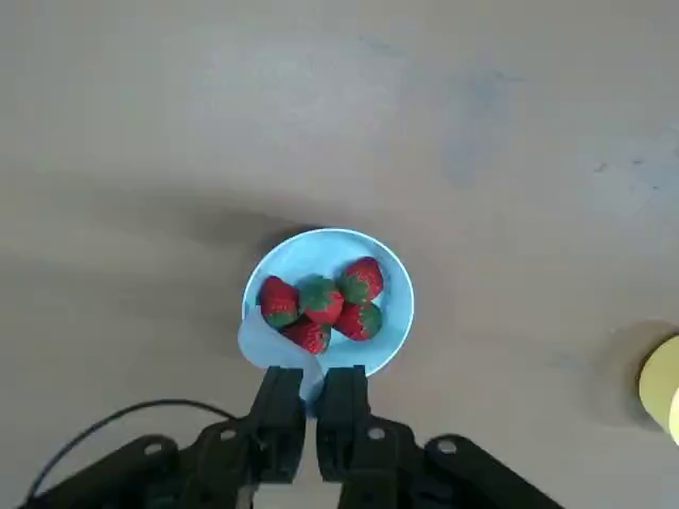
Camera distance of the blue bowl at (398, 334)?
~11.9 inches
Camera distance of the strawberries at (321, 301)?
~11.3 inches
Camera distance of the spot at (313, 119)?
~11.5 inches
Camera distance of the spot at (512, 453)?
~16.1 inches
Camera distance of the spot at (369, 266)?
~11.8 inches
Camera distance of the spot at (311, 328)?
~11.8 inches
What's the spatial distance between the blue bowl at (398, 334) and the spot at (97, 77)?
~10.5 inches
